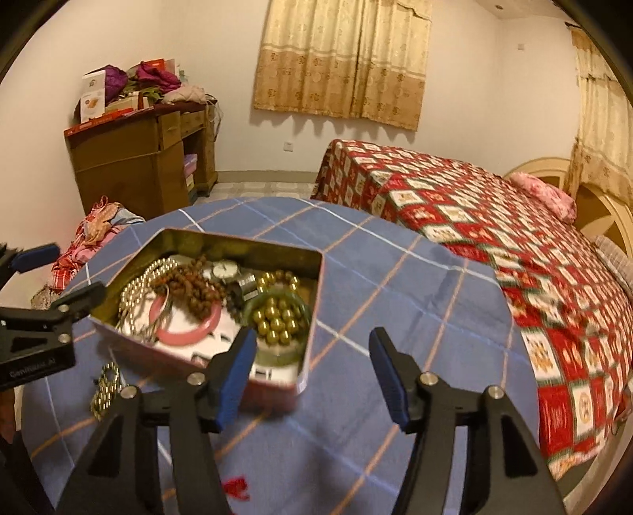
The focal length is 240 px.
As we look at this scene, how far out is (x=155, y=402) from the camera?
0.062 m

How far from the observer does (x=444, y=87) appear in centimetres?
162.2

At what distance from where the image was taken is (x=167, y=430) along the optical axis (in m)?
0.133

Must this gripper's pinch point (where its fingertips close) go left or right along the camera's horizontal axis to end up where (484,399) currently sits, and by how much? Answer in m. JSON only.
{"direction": "right", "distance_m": 0.059}

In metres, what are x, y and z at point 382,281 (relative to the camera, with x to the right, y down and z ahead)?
(0.092, 0.013, 0.294)

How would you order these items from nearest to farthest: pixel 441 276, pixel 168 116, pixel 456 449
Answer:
pixel 456 449 → pixel 441 276 → pixel 168 116

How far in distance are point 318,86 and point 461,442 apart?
224.1cm

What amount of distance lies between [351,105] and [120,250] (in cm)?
214.8

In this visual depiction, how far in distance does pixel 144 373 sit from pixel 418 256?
36.6cm

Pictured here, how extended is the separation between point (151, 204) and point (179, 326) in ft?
3.582

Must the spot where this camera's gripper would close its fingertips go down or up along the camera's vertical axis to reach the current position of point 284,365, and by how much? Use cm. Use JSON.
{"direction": "down", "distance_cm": 4.4}

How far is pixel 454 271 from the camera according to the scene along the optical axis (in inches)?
11.49

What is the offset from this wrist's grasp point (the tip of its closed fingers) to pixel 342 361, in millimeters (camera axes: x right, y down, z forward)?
(29, 45, 76)

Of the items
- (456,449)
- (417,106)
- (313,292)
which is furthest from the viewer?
(417,106)

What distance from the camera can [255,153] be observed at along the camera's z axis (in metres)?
2.029

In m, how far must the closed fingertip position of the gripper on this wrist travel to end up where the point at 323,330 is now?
0.105

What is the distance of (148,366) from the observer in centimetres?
16.4

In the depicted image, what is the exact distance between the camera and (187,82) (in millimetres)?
1431

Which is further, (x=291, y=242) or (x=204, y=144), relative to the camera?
(x=204, y=144)

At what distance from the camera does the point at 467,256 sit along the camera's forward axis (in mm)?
367

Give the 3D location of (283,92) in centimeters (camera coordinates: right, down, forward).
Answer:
(-21.6, -148.8, 162.4)

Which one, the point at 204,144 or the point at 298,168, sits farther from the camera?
the point at 298,168

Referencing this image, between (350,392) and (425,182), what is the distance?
71.3 centimetres

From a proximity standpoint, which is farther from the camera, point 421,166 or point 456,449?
point 421,166

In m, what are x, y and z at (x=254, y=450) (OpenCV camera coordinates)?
(-0.039, 0.129, 0.136)

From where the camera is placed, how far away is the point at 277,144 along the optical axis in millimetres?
1996

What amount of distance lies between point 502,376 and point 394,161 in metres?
0.930
